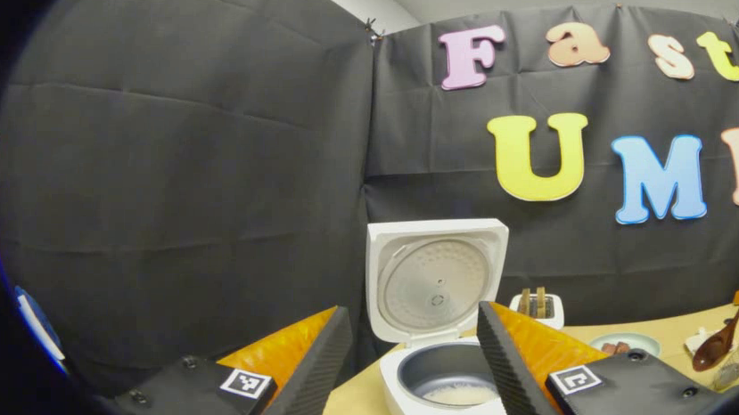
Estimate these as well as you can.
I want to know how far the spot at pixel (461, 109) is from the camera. 1.001 m
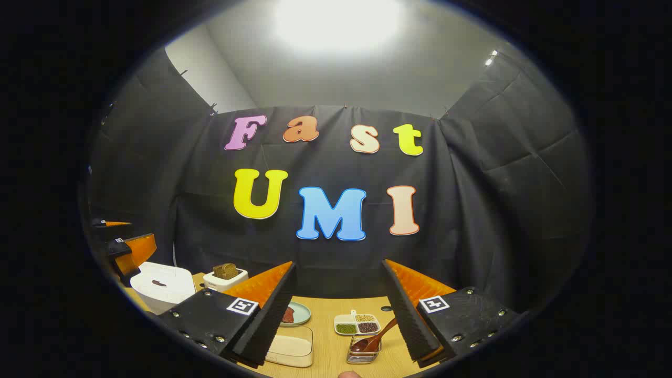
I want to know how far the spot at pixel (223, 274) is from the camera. 0.460 m
